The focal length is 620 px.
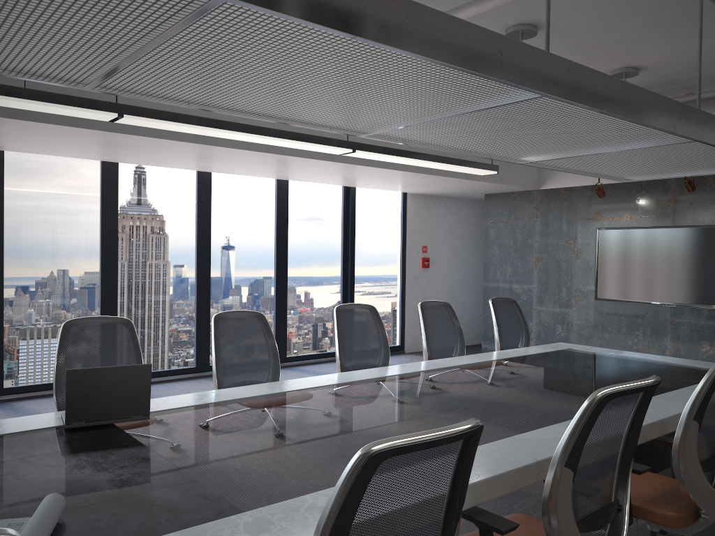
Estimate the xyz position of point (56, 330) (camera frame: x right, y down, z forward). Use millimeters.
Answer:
(-3261, 676, 6702)

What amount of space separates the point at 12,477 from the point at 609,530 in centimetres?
213

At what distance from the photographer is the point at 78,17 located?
6.61 feet

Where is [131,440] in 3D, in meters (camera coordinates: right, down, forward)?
(-0.96, 0.74, 2.64)

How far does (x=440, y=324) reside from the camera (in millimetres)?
5294

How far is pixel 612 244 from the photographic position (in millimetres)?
7958

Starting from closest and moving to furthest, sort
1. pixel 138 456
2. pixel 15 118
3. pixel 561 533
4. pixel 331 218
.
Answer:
1. pixel 561 533
2. pixel 138 456
3. pixel 15 118
4. pixel 331 218

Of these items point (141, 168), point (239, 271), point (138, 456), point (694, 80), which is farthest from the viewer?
point (239, 271)

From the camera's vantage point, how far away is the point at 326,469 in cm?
232

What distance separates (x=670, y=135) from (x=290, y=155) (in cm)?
358

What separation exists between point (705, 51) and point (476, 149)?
2572 millimetres

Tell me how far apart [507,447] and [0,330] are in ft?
18.7

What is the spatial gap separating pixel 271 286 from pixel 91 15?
6494 mm

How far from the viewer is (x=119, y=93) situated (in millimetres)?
2918

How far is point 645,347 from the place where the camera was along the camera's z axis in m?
7.75

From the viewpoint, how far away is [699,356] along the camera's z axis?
7251 millimetres

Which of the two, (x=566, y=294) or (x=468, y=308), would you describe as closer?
(x=566, y=294)

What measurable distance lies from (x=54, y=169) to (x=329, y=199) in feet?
12.1

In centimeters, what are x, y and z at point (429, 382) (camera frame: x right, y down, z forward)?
(46, 73, 396)

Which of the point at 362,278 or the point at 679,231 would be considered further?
the point at 362,278

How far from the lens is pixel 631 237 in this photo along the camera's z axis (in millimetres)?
7758

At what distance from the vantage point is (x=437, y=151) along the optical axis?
758cm

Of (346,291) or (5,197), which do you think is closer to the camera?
(5,197)
